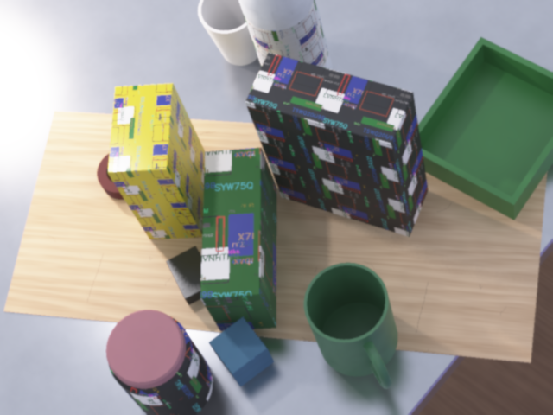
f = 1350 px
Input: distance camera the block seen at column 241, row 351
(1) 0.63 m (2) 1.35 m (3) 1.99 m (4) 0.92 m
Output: 2
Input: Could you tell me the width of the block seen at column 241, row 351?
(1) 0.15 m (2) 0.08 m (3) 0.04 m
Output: 3
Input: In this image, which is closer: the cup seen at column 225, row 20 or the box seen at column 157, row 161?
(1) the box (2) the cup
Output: 1
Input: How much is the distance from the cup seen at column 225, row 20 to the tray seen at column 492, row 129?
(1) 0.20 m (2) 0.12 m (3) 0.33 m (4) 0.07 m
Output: 3
